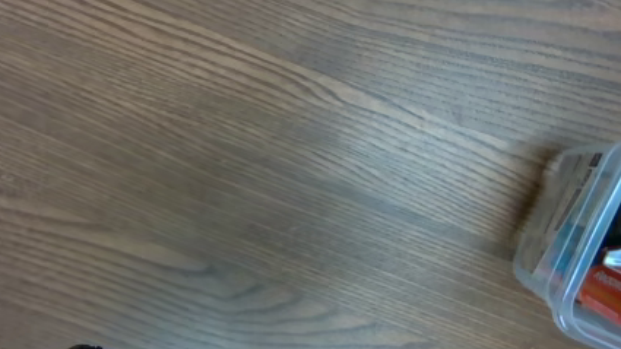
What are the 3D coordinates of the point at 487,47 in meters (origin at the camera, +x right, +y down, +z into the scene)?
(0.130, -0.093, 0.349)

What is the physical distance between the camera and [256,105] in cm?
35.4

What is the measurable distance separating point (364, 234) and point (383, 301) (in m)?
0.055

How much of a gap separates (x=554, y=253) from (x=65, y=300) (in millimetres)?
349

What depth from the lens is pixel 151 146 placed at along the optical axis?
356mm

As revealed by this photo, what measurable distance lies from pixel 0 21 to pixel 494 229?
0.392 meters

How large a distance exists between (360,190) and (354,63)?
0.305 feet

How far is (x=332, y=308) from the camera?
360 millimetres

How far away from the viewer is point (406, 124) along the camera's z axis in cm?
35.3

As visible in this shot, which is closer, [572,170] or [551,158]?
[572,170]

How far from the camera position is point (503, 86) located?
1.150ft

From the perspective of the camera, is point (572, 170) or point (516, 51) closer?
point (572, 170)

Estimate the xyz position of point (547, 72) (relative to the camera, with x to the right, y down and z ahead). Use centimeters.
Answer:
(17.5, -7.6, 34.9)

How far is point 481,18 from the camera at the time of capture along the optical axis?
0.348 metres

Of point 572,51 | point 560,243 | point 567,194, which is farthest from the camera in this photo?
point 572,51

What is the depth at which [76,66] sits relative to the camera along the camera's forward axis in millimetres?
354

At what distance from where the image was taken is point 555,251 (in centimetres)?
27.7

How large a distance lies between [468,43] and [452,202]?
117mm

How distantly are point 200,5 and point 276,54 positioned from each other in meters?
0.064

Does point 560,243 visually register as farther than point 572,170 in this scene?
No

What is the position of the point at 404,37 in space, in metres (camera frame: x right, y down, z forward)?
(0.068, -0.099, 0.350)

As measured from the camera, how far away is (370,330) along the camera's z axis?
0.361 meters

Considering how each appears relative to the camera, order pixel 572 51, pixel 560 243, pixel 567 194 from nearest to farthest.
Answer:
1. pixel 560 243
2. pixel 567 194
3. pixel 572 51
